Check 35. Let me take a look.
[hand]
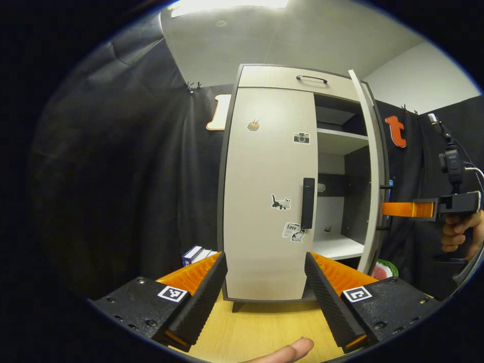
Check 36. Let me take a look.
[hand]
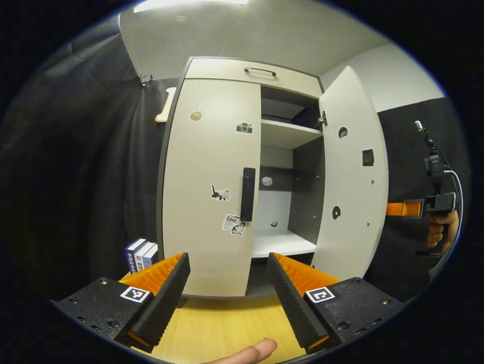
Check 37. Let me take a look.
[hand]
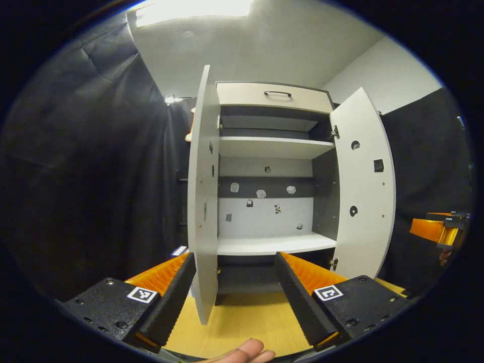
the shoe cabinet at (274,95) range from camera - 584 mm
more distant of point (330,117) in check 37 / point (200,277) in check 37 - Point (330,117) in check 37
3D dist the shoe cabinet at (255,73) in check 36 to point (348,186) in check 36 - 523 mm
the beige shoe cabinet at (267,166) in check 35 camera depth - 427 mm
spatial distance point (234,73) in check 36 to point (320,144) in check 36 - 420 mm
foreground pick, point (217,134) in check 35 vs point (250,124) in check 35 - Point (250,124) in check 35
